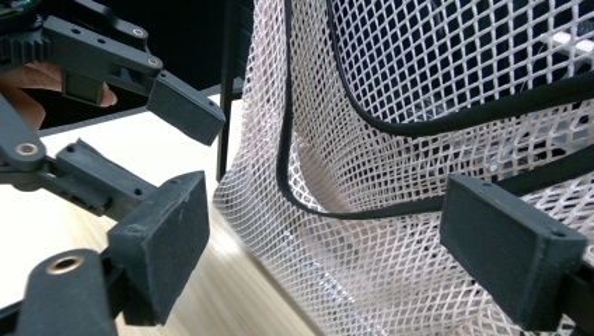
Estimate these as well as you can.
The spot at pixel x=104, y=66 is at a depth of 14.6 centimetres.
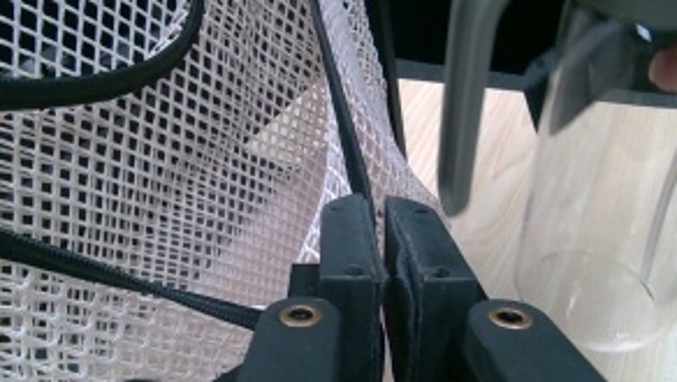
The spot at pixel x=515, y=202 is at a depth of 42.6 centimetres.
